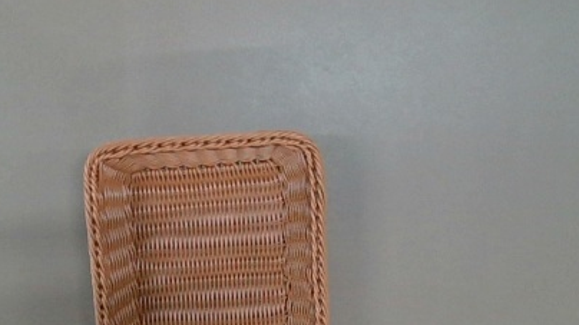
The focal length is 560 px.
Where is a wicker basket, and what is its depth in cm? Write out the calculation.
Pixel: (208, 222)
Opposite edges: (98, 301), (325, 285)
Apparent size = √((325 − 98)² + (301 − 285)²) = 228 px
Actual size ≈ 23.9 cm
Depth = focal length × actual size ÷ apparent size = 560 × 23.9 ÷ 228 = 58.7 cm
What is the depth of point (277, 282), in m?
0.636
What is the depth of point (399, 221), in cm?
63.1
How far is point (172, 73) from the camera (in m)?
0.610
